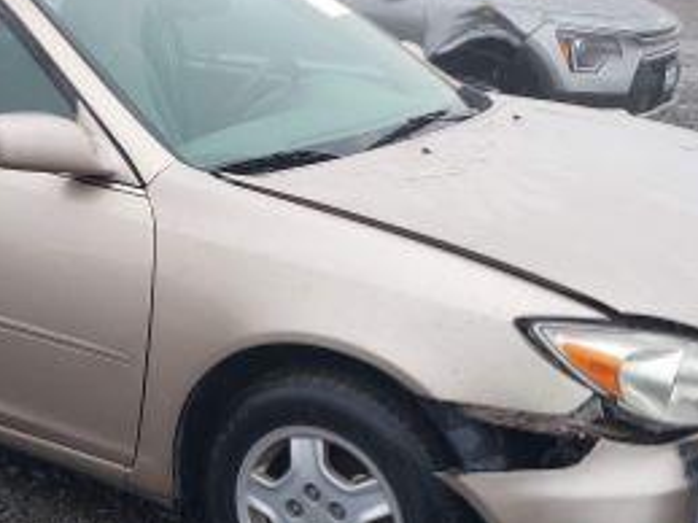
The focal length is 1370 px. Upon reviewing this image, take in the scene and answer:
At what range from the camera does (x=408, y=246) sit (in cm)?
306

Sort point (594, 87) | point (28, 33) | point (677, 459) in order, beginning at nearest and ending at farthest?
point (677, 459), point (28, 33), point (594, 87)

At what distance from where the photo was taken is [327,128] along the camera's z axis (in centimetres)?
375

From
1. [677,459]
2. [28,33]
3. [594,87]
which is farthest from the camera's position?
[594,87]

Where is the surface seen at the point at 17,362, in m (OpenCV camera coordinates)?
(-0.85, 0.26, 3.44)

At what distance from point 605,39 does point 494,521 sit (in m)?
6.18

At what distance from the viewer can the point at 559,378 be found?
2871 millimetres

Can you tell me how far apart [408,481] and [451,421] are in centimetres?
16

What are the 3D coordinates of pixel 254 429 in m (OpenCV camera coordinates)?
(-0.22, 0.39, 3.16)

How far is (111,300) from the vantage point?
3257 millimetres

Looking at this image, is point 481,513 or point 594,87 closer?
point 481,513

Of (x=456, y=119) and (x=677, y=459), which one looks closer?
(x=677, y=459)

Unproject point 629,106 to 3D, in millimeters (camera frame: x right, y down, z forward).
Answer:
(1659, -915, 8653)

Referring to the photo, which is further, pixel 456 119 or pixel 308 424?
pixel 456 119

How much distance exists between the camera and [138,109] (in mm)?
3432

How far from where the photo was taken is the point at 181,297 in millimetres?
3172

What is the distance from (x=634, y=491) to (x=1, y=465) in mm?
2040

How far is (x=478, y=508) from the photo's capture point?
293 centimetres

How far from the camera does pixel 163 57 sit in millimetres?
3698

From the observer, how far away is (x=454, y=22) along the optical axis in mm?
8791

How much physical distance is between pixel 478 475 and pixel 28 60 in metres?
1.59

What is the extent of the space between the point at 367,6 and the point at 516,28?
3.16 ft

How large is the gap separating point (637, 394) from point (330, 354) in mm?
659
